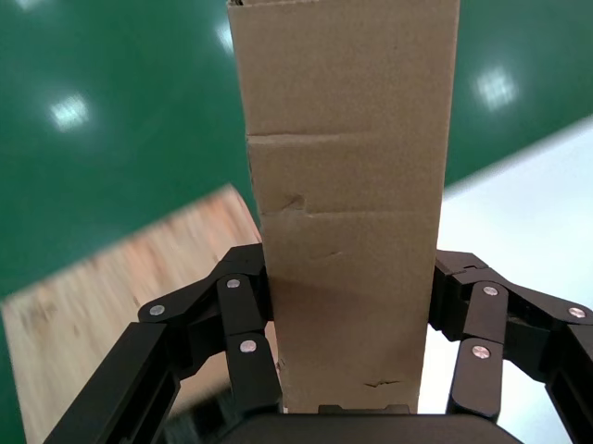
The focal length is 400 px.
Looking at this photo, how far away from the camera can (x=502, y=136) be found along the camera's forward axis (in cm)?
60.8

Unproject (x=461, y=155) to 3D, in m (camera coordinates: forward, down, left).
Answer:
(0.609, -0.102, -0.256)

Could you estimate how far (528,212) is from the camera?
56.6 cm

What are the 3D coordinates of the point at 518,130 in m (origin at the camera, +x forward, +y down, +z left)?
(0.609, -0.143, -0.347)

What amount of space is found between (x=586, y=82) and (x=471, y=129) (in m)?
0.204

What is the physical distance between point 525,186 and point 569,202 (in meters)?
0.066

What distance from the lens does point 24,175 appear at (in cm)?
62.4

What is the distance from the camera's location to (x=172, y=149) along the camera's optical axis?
60.7 cm

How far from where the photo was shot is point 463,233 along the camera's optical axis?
57.2 cm

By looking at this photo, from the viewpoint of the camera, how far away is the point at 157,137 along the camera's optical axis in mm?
612

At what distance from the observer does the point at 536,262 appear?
0.551m

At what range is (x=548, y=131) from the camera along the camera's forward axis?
60.0 centimetres

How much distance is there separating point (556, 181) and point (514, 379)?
0.288m

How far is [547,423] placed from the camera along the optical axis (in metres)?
0.497

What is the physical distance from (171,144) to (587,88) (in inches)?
25.71

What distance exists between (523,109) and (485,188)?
0.155 metres

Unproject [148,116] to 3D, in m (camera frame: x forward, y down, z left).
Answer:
(0.618, -0.159, 0.220)
